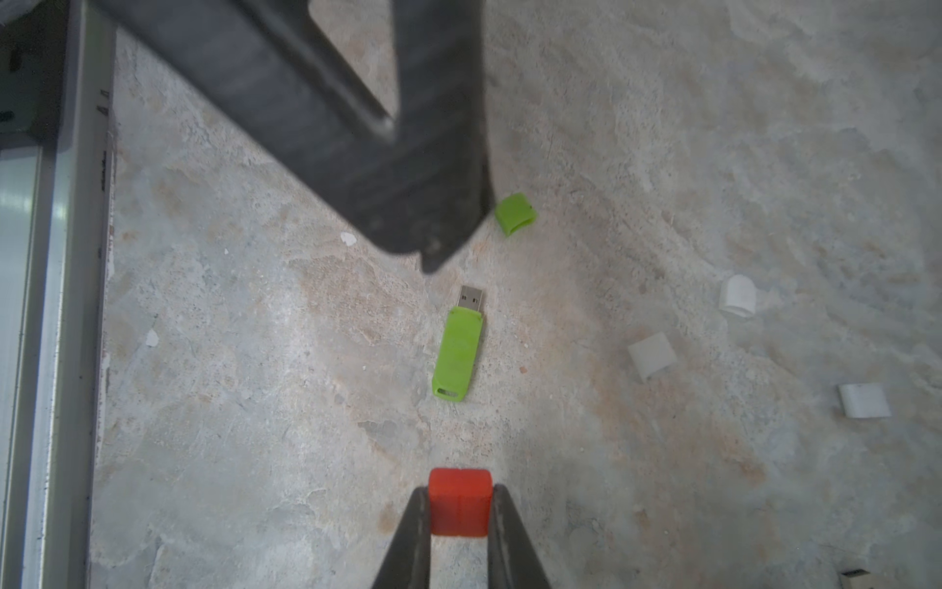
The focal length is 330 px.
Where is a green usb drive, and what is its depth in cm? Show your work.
Position in the image: (459, 352)
Edge pixels: (446, 399), (473, 288)
Size in the image = sqrt((473 - 446)^2 + (399 - 288)^2) = 114 px
Physical size: about 5.8 cm
Distance from the camera = focal length * physical size / size in the image = 330 * 5.8 / 114 = 16.8 cm
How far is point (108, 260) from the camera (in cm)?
18.1
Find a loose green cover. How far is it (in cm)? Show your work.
Position in the image: (513, 214)
Edge pixels: (498, 222), (530, 203)
Size in the image = sqrt((530 - 498)^2 + (222 - 203)^2) = 37 px
Physical size: about 2.2 cm
Distance from the camera = focal length * physical size / size in the image = 330 * 2.2 / 37 = 19.6 cm
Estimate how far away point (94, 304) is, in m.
0.177
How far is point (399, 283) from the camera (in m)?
0.185
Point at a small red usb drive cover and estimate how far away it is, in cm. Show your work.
Position in the image: (459, 501)
Edge pixels: (459, 536), (461, 469)
Size in the image = sqrt((461 - 459)^2 + (536 - 469)^2) = 67 px
Physical size: about 1.7 cm
Distance from the camera = focal length * physical size / size in the image = 330 * 1.7 / 67 = 8.4 cm
